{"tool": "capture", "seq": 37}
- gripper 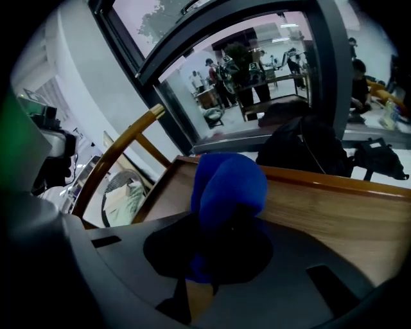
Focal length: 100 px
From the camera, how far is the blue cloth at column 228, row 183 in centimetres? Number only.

8.4

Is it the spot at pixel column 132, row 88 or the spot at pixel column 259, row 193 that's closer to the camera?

spot at pixel column 259, row 193

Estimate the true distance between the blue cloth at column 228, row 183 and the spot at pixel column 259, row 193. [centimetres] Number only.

3.0

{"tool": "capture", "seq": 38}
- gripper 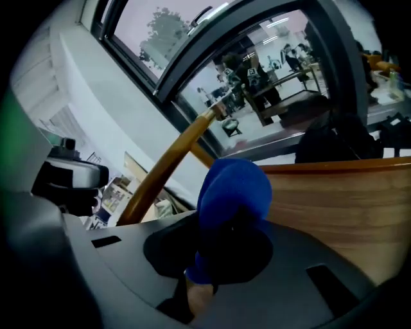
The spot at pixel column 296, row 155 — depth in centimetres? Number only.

36.5

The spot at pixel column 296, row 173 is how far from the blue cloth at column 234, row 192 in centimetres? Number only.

11.5

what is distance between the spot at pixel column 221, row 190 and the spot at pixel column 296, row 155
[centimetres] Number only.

48.8

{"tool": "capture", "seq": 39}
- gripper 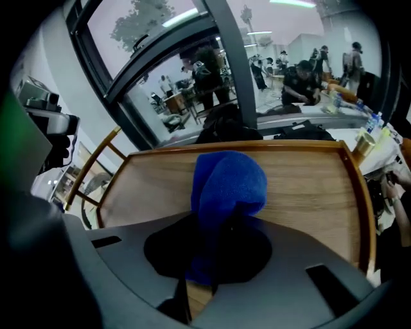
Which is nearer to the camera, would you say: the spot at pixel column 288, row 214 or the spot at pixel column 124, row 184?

spot at pixel column 288, row 214

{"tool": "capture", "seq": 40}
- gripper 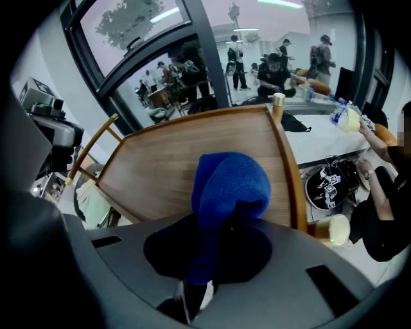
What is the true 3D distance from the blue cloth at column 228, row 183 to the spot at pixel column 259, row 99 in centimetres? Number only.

99.9

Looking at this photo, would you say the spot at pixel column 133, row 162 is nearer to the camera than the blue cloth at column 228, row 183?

No

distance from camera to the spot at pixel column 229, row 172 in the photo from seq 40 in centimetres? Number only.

8.9

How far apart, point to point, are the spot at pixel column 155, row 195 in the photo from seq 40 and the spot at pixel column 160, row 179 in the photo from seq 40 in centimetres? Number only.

3.2

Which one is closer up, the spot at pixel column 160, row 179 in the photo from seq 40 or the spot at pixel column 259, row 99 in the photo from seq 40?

spot at pixel column 160, row 179 in the photo from seq 40

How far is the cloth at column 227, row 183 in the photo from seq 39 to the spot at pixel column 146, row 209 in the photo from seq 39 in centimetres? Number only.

17.1

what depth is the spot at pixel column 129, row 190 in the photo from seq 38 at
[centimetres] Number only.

129.4

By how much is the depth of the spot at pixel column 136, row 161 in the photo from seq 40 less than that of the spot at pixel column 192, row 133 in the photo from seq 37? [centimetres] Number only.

56.0

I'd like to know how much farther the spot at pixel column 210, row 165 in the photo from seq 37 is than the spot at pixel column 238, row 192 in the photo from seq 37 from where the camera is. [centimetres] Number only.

3.0

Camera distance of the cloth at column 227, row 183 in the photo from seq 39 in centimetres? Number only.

8.5

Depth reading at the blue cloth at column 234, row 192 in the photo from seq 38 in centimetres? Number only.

8.2

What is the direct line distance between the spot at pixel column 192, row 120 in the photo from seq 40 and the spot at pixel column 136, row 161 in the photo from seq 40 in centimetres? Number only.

21.3

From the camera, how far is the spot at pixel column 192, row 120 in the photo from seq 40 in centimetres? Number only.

27.3

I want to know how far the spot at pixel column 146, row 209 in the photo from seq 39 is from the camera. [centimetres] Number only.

15.8

